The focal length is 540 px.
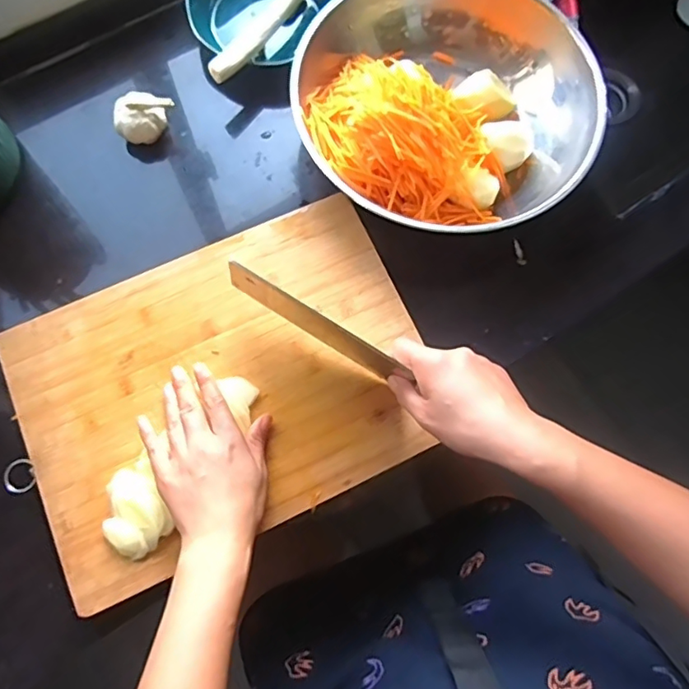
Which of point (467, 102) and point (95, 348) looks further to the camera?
point (467, 102)

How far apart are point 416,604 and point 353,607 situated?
91mm

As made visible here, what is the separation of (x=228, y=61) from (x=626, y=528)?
21.82 inches

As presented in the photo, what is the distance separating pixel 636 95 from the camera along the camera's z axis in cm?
88.4

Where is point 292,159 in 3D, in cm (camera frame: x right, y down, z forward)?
(-5.7, -20.4, 59.3)

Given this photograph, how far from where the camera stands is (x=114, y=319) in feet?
1.70

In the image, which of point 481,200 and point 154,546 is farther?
point 481,200

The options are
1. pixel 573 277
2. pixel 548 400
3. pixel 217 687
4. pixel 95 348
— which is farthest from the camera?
pixel 548 400

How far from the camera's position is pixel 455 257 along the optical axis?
593mm

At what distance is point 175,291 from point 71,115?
0.840 ft

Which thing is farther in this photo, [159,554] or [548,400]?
[548,400]

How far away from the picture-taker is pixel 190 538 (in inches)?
16.43

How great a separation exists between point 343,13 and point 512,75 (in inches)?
7.72

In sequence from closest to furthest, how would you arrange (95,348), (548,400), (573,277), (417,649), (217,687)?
1. (217,687)
2. (417,649)
3. (95,348)
4. (573,277)
5. (548,400)

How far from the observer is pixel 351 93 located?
0.55m

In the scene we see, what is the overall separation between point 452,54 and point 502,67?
0.206ft

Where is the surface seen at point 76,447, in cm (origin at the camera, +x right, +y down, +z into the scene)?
(-24.2, 9.2, 48.7)

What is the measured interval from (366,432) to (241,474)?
12.3 centimetres

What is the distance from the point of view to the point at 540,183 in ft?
1.93

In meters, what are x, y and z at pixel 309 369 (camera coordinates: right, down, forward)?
(-0.033, 0.023, 0.512)

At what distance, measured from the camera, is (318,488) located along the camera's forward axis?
487mm

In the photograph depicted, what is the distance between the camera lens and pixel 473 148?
0.54 metres

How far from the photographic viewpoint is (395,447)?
49.9 centimetres
